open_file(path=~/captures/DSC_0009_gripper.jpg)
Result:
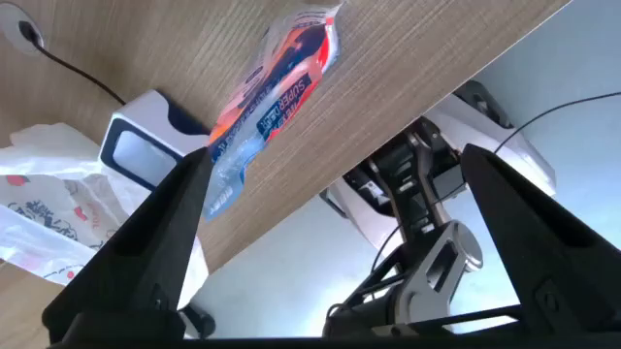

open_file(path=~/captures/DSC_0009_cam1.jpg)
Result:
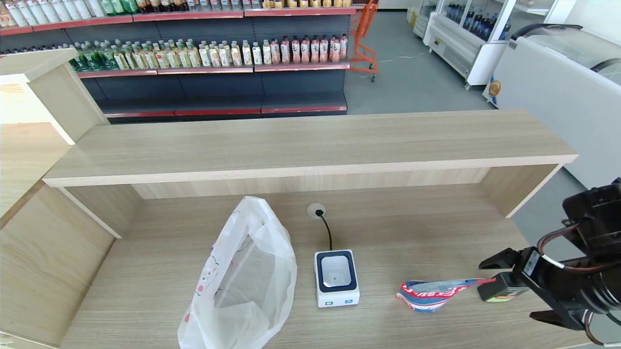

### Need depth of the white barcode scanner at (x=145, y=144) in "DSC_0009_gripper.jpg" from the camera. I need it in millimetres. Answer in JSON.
{"estimate_mm": 333}

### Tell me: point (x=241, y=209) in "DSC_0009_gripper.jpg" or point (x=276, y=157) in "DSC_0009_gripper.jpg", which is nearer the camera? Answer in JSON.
{"estimate": "point (x=276, y=157) in \"DSC_0009_gripper.jpg\""}

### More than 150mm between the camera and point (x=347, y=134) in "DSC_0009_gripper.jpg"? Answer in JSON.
{"estimate": true}

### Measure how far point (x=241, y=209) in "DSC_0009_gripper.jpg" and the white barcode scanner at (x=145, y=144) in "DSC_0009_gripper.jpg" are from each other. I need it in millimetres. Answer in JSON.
{"estimate_mm": 138}

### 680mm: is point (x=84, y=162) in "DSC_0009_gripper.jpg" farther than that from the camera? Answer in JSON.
{"estimate": false}

